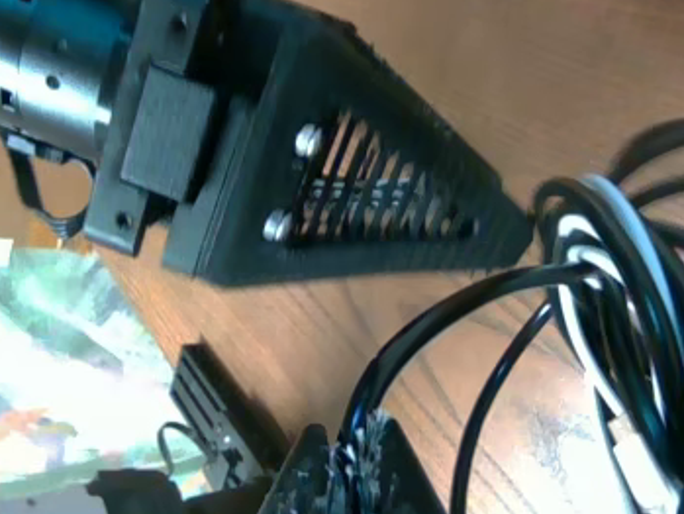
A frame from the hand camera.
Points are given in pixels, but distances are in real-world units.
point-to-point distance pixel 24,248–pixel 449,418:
70.1 cm
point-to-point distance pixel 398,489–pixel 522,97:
31.2 cm
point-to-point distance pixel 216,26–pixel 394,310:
30.4 cm
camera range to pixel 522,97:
34.7 cm
